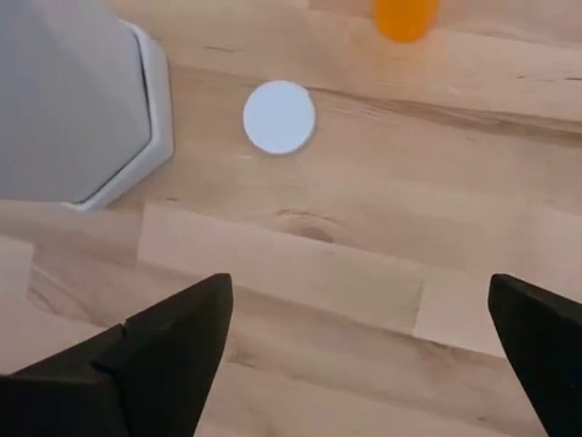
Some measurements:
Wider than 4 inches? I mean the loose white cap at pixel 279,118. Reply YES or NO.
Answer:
NO
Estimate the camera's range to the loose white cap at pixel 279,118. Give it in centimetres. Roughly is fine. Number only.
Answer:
25
